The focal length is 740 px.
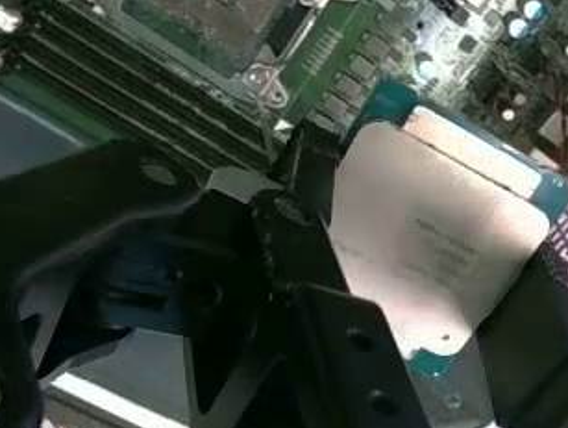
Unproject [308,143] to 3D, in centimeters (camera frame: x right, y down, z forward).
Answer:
(0.5, -1.3, 14.2)

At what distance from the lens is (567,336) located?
124mm

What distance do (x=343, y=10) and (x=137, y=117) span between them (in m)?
0.102

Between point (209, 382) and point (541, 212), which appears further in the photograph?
point (541, 212)

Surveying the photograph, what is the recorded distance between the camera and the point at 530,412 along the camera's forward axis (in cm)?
12.5

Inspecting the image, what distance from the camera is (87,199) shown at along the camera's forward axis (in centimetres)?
9.9

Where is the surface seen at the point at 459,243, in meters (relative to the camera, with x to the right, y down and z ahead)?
(0.035, 0.006, 0.143)

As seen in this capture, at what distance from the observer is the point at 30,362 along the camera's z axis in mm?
73

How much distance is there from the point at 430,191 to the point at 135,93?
21.8 cm

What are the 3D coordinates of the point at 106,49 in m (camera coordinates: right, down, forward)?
(-0.074, -0.069, 0.323)

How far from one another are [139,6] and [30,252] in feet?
0.813

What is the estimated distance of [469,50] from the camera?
31.2 centimetres

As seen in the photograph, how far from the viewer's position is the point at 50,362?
100mm

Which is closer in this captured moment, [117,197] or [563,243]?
[117,197]

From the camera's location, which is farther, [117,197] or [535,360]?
[535,360]

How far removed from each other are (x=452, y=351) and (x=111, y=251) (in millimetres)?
82

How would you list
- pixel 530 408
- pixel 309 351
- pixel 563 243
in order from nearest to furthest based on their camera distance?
1. pixel 309 351
2. pixel 530 408
3. pixel 563 243

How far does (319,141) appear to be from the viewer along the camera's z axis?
5.72 inches

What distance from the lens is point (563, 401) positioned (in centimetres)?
11.8

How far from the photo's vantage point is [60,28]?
0.321 metres

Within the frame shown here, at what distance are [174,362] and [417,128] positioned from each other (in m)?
0.149

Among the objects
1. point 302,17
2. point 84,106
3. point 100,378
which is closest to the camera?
point 100,378
